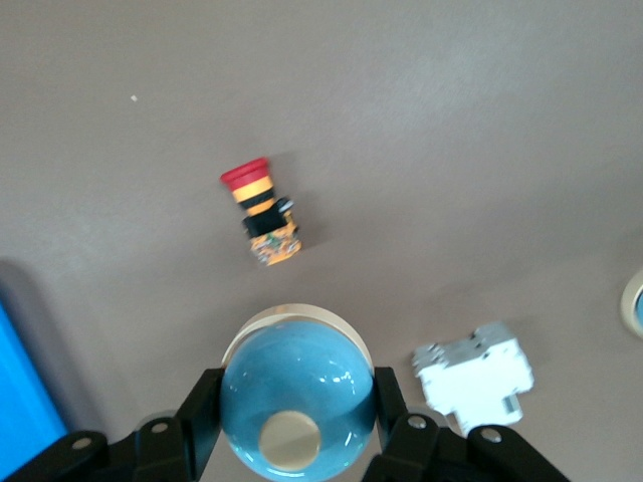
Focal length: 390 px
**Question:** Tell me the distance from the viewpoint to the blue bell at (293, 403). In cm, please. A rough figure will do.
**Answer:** 12

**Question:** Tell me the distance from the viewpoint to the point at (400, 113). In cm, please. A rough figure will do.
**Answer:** 29

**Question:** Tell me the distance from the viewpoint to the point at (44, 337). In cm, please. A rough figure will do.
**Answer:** 36

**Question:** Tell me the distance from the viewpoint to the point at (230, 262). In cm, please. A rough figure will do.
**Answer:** 33

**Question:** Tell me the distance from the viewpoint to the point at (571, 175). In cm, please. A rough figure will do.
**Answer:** 29

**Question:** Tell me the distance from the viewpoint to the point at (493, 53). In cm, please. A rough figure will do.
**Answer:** 28

